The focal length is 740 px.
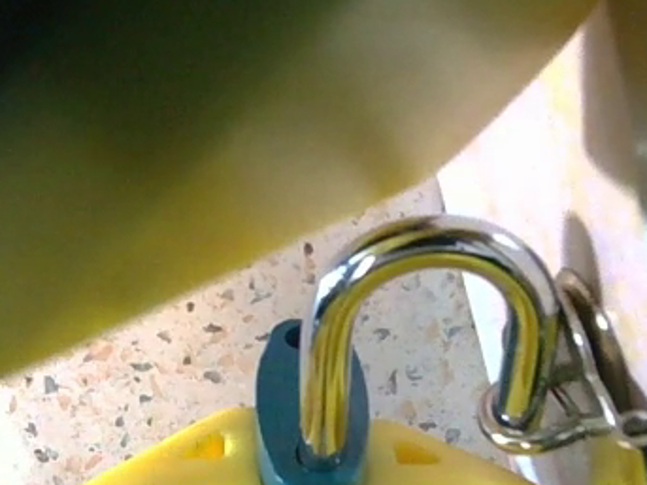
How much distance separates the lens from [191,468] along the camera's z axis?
7.8 cm

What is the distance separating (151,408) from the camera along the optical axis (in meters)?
0.122

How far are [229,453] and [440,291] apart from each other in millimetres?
52

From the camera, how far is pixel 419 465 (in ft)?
0.261

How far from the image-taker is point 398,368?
0.412ft

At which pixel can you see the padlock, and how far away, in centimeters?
[310, 451], 7.1 centimeters

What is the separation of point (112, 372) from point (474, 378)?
0.197 feet

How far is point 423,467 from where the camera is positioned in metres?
0.079

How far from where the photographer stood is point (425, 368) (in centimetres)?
12.6

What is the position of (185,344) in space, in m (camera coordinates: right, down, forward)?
(-0.022, 0.016, 0.119)

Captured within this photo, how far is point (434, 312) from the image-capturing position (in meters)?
0.123

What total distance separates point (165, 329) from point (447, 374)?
4.8cm

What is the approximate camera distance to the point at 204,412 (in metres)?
0.123

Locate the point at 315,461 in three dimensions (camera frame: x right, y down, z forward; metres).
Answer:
(-0.001, 0.020, 0.070)
